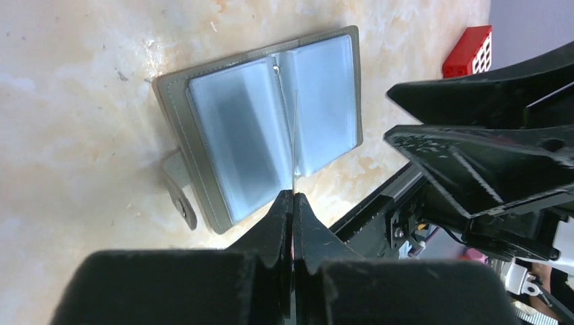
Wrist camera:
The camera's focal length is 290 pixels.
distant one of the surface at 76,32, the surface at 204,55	the surface at 204,55
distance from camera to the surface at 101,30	130 millimetres
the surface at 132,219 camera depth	158 millimetres
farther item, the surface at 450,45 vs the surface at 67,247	the surface at 450,45
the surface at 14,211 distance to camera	124 millimetres
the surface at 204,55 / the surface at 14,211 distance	115 millimetres
